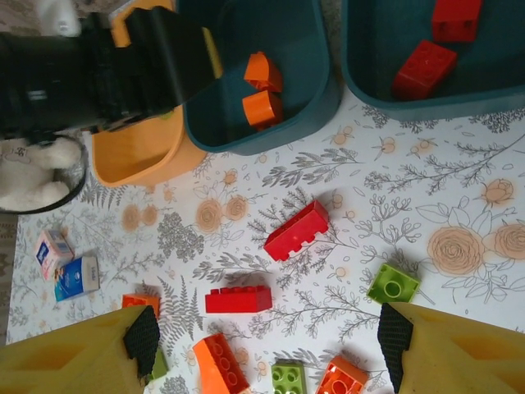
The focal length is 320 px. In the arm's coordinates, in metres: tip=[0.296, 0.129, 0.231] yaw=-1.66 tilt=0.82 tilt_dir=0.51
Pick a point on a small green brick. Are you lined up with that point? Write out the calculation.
Small green brick: at (392, 286)
Spot straight below the gripper: (392, 281)
Gap right in the picture: about -0.002 m
Gap up in the picture: about -0.004 m
Picture right, in the arm's axes = (cos(yaw), sin(yaw)) = (cos(-1.66), sin(-1.66)) = (-0.089, -0.996)
Picture up, in the arm's axes = (-sin(yaw), cos(yaw)) = (0.996, -0.089)
Move = gap right * picture right + gap up * picture up = -0.002 * (-0.089, -0.996) + (-0.004) * (0.996, -0.089) = (-0.004, 0.002) m
Target = tip + move = (0.296, 0.129) + (-0.004, 0.002) = (0.292, 0.131) m
Length of the move = sqrt((-0.004)^2 + 0.002^2) = 0.004 m
Lined up (within 0.02 m)? 0.004 < 0.02, so yes
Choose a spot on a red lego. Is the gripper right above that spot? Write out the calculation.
Red lego: at (431, 63)
Spot straight below the gripper: (392, 281)
Gap right in the picture: about 0.048 m
Gap up in the picture: about 0.176 m
Picture right, in the arm's axes = (cos(yaw), sin(yaw)) = (cos(-1.66), sin(-1.66)) = (-0.089, -0.996)
Picture up, in the arm's axes = (-sin(yaw), cos(yaw)) = (0.996, -0.089)
Move = gap right * picture right + gap up * picture up = 0.048 * (-0.089, -0.996) + 0.176 * (0.996, -0.089) = (0.171, -0.063) m
Target = tip + move = (0.296, 0.129) + (0.171, -0.063) = (0.467, 0.066) m
Length of the move = sqrt(0.171^2 + (-0.063)^2) = 0.182 m
Lined up (within 0.02 m)? 0.182 >= 0.02, so no
